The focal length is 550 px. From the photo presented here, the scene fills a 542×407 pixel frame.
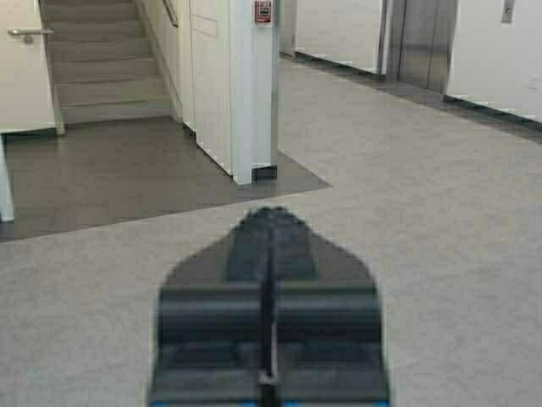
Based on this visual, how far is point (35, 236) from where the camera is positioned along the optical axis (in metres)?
2.643

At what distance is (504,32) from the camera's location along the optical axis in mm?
4741

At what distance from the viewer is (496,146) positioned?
412.8 centimetres

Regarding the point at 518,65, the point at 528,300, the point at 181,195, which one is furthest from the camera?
the point at 518,65

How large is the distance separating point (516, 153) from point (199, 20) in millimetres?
2435

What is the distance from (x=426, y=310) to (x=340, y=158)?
179.1cm

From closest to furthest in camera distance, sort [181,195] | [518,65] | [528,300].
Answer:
[528,300], [181,195], [518,65]

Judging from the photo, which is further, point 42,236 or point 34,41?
point 34,41

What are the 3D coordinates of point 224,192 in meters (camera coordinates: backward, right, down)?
(-3.167, -0.387, 0.007)

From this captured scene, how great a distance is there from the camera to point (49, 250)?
2511 mm

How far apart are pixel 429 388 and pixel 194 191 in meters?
1.880

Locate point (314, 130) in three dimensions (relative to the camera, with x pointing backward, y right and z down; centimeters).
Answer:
(-440.3, 18.2, -49.4)

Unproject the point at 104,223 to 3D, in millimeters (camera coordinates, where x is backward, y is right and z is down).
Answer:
(-2782, -952, 162)

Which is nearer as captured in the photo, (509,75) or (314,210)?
(314,210)

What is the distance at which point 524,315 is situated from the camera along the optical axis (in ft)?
6.919

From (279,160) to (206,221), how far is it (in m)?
1.030

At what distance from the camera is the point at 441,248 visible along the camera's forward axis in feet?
8.524

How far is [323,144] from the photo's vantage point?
406.8 cm

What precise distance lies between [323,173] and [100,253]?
5.016 ft

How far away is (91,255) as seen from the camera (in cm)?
247.2

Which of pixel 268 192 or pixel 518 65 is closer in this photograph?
pixel 268 192

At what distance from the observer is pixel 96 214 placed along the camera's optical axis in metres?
2.873

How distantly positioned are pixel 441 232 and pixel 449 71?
121.66 inches
